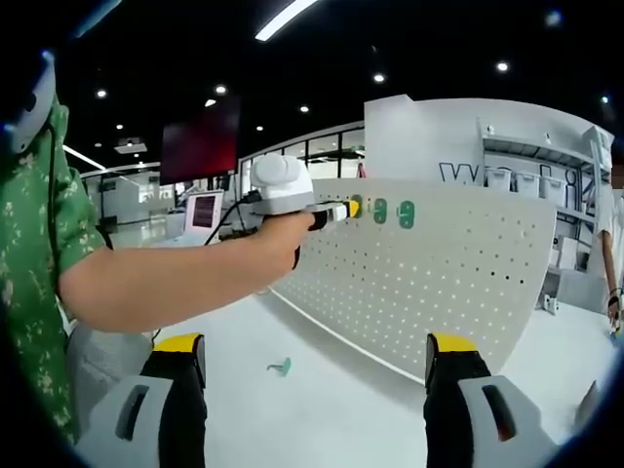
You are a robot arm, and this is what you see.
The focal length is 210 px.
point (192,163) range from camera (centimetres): 78.2
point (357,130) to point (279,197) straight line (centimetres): 401.9
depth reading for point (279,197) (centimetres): 25.4
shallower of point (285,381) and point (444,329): point (444,329)
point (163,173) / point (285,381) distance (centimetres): 115.1
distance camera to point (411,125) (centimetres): 223.8
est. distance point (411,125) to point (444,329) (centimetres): 282.4
